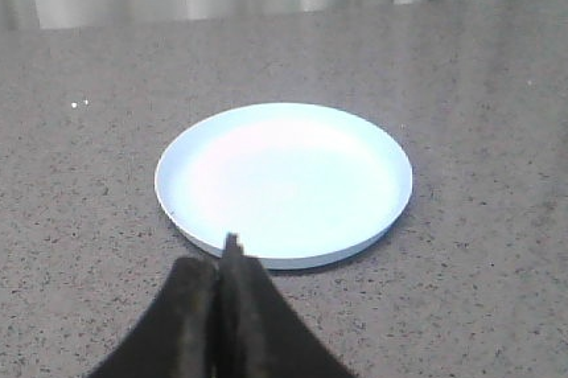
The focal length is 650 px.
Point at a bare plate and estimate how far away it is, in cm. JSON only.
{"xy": [284, 184], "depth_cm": 48.6}
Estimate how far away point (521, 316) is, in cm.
37.2
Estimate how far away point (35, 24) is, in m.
0.763
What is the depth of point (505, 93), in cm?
57.1
